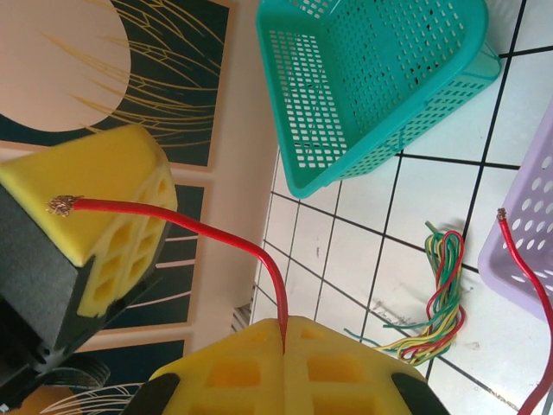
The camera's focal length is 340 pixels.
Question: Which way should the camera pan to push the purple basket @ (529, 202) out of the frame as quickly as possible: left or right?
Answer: Left

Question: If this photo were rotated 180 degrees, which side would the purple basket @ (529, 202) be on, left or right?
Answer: Left

